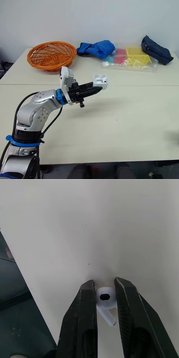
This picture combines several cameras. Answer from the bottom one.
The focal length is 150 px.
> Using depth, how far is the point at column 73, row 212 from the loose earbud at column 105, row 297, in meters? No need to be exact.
Best guess: 0.06 meters.
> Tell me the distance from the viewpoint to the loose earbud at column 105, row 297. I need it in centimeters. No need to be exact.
I'd say 10 centimeters.
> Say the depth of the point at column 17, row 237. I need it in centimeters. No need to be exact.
The point at column 17, row 237 sits about 10 centimeters away.
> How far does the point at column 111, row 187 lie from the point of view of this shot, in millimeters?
It's 92 millimeters away.
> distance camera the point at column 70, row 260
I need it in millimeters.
Maybe 104 millimeters.
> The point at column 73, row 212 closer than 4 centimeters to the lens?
no
